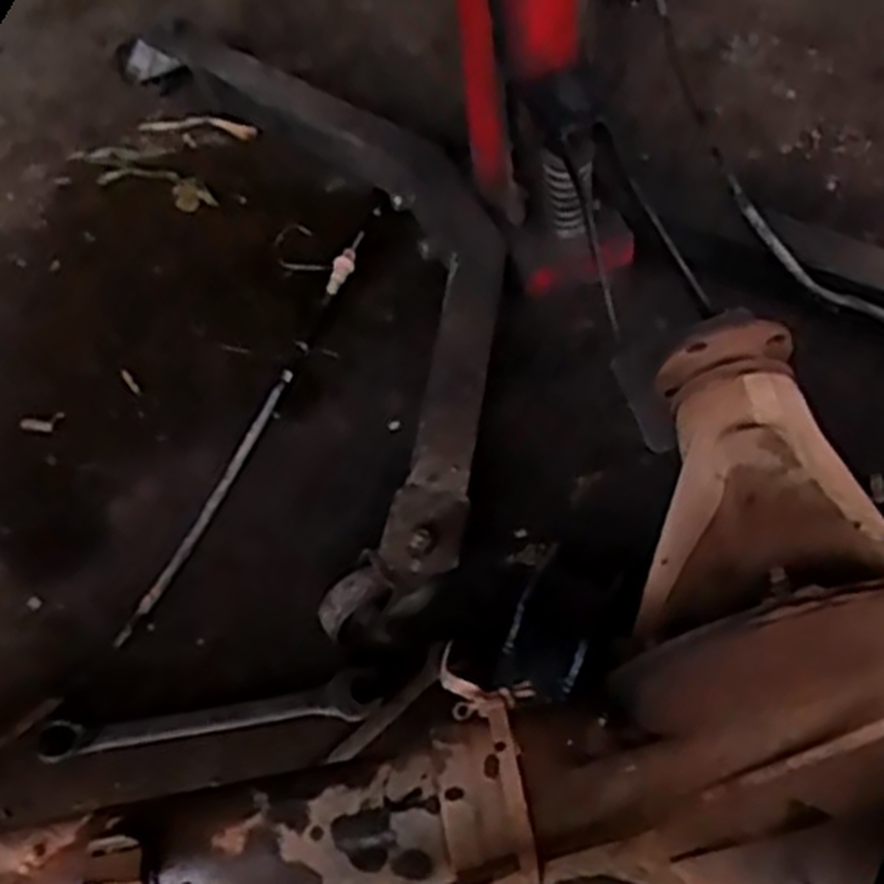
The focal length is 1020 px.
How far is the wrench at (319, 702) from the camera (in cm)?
77.9
